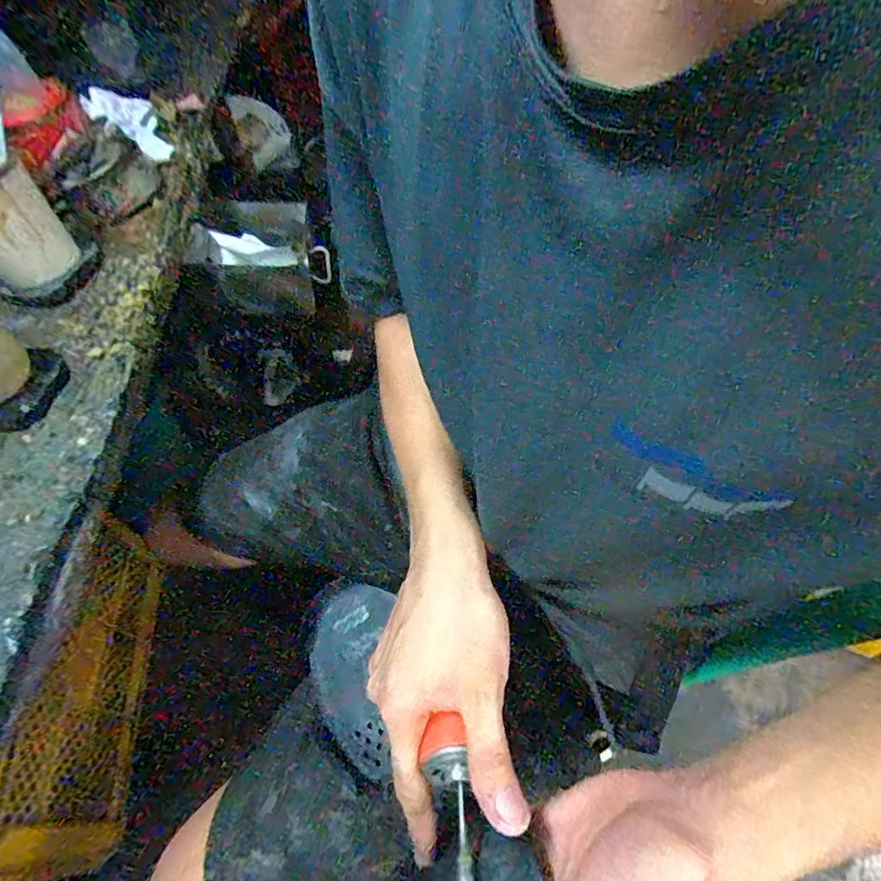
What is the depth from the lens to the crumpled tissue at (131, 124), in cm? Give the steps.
Edge pixels: (80, 95), (171, 156)
True size parallel to the image plane ≈ 13.7 cm
Apparent size = √((171 − 80)² + (156 − 95)²) = 110 px
Focal length ≈ 520 px
Distance = focal length × true size ÷ apparent size = 520 × 13.7 ÷ 110 = 64.8 cm
